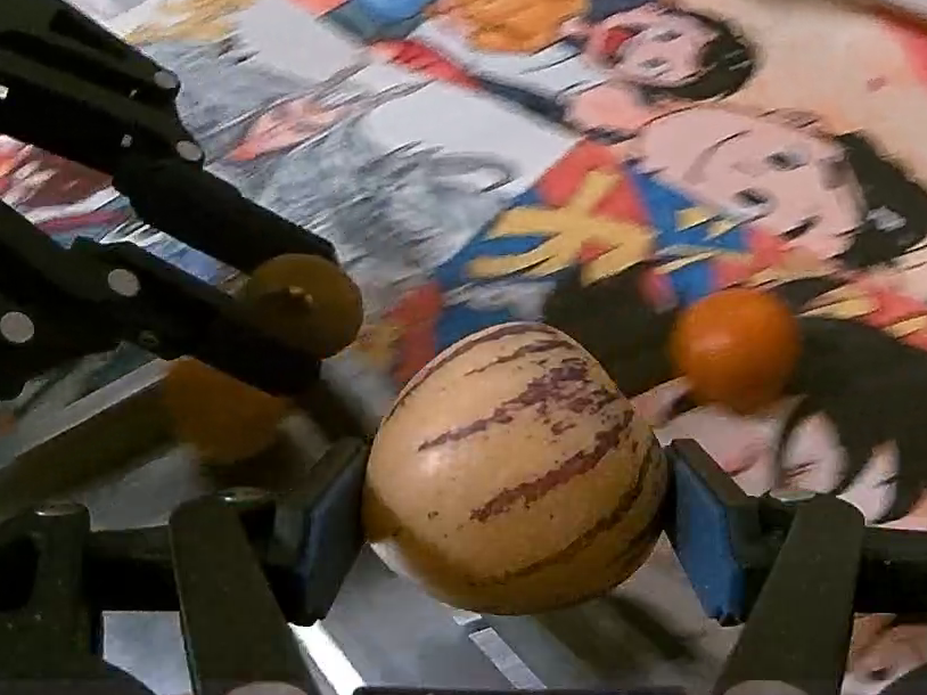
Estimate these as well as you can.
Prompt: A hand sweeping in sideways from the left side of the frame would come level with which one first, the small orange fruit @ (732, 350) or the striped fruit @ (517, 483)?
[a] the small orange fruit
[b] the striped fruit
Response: b

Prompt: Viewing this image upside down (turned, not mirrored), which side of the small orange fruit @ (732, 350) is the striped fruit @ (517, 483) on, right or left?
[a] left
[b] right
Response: b

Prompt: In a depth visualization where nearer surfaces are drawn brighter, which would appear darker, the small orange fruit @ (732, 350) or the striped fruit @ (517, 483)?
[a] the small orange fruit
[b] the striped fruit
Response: a

